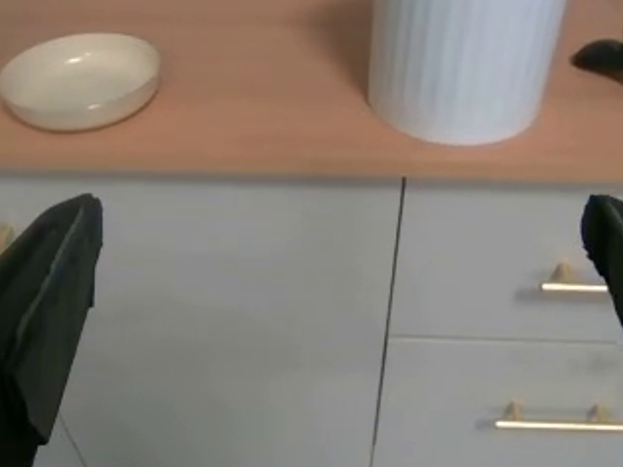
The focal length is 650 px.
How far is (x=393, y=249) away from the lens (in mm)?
575

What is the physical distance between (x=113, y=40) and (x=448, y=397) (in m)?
0.536

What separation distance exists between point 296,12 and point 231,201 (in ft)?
0.759

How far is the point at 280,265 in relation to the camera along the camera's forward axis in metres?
0.597

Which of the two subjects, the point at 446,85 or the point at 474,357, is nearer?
the point at 446,85

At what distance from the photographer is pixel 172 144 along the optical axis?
48.1 centimetres

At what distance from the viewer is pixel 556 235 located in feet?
1.831

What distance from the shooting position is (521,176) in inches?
19.21

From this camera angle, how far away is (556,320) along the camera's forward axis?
0.647 m

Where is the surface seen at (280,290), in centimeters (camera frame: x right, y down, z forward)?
(-2.9, 5.5, 62.6)

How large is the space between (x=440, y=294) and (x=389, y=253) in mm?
80

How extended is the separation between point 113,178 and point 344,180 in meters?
0.186

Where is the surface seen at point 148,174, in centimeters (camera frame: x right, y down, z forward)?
(-12.9, -4.7, 51.0)

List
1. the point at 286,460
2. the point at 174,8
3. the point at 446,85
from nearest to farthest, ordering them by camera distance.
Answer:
the point at 446,85
the point at 174,8
the point at 286,460

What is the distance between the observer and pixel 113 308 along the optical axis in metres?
0.665

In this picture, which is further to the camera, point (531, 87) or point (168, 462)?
point (168, 462)

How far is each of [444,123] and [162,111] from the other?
0.219 m

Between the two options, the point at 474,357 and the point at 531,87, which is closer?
the point at 531,87

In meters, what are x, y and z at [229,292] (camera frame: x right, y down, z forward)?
(-0.080, 0.058, 0.633)

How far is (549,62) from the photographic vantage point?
1.549 feet

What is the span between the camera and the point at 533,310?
63.8 centimetres

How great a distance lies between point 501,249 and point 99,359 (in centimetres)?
47.0

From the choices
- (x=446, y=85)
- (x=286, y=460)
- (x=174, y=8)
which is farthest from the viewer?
(x=286, y=460)
